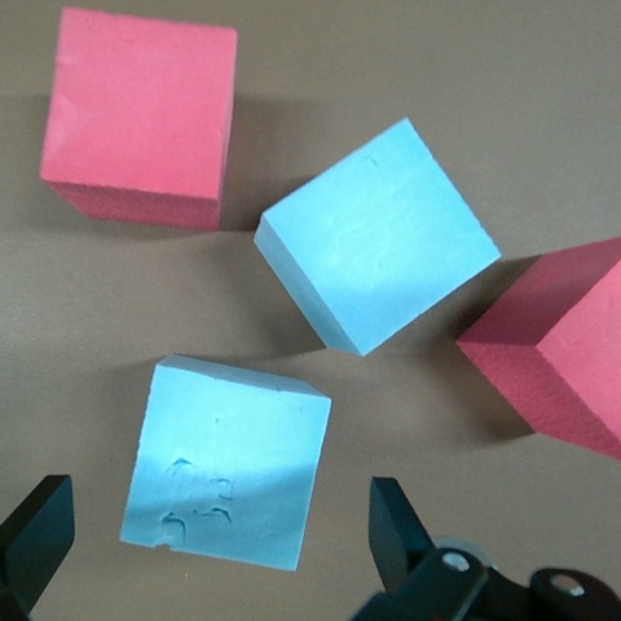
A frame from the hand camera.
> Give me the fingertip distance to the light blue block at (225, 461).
1.7 centimeters
